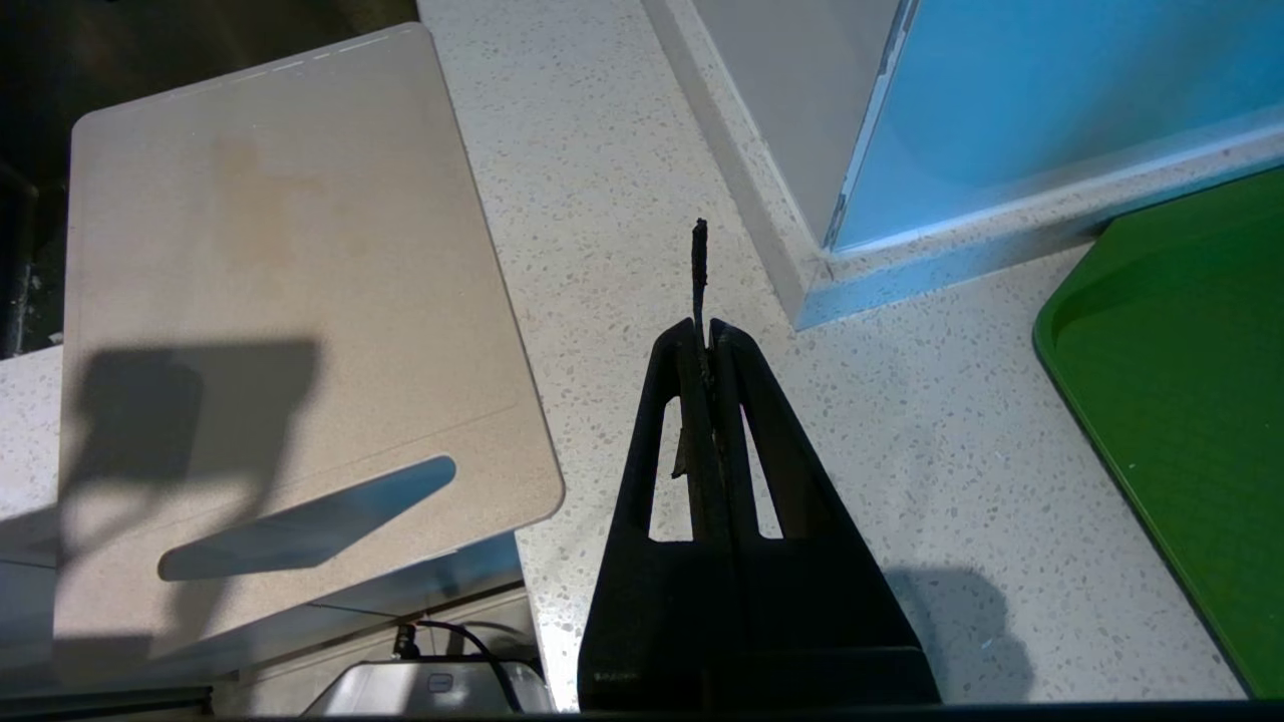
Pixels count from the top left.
the cutting board est. width - 10.4 inches
